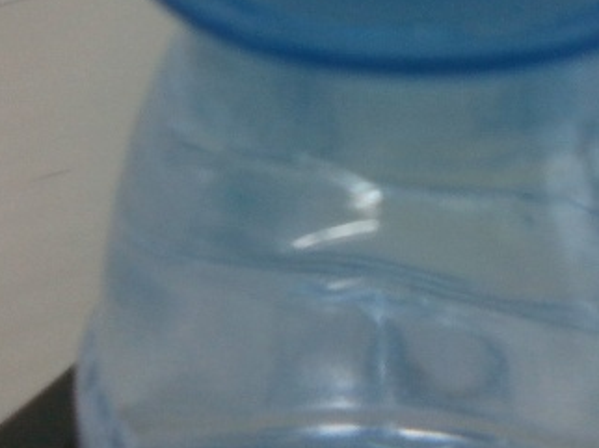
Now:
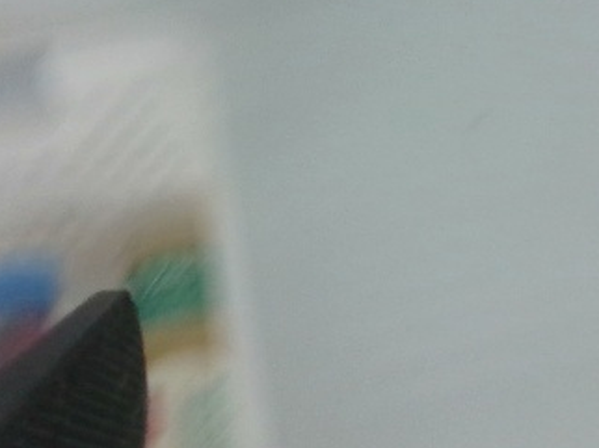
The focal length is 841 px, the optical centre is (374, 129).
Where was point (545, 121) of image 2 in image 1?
[95, 170]
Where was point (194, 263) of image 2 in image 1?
out of view
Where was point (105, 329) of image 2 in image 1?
on the gripper
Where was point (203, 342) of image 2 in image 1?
out of view
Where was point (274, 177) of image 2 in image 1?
out of view
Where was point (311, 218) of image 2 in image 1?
out of view
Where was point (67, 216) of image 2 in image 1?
out of view
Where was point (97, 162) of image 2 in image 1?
out of view
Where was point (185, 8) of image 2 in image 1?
out of view
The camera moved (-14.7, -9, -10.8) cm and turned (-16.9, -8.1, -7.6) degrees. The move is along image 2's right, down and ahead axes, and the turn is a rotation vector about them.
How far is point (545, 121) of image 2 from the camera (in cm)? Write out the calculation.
In image 1: (95, 170)
Lens distortion: small
Without the rotation = (95, 170) rotated by (16.9, 8.1, 7.6) degrees = (229, -109)
Disparity in x = 229 − 545 = -316 px
Pixels from centre = 229 − 374 = -145 px
Depth = (focal length × move right − pixels from centre × move ahead) ÷ disparity = (841 × (-14.7) − (-145) × (-10.8)) ÷ (-316) = (-12362.7 − 1566) ÷ (-316) = -13928.7 ÷ (-316) = 44.1 cm
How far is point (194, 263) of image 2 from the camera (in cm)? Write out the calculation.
In image 1: out of view, so can't triangulate
Depth by eye ≈ 36.1 cm
